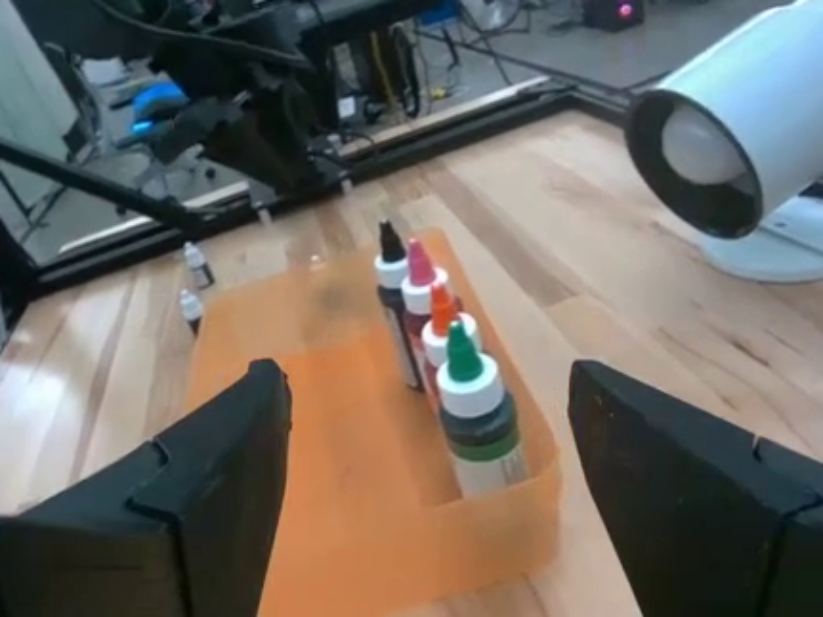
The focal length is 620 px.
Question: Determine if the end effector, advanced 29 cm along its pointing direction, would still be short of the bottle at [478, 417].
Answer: No.

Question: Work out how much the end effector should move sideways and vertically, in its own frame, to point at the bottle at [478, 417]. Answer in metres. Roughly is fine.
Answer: Right 0.03 m / down 0.09 m.

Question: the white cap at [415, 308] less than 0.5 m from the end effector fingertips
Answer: Yes.

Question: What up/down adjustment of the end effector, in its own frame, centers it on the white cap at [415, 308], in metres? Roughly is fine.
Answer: Down 0.08 m.

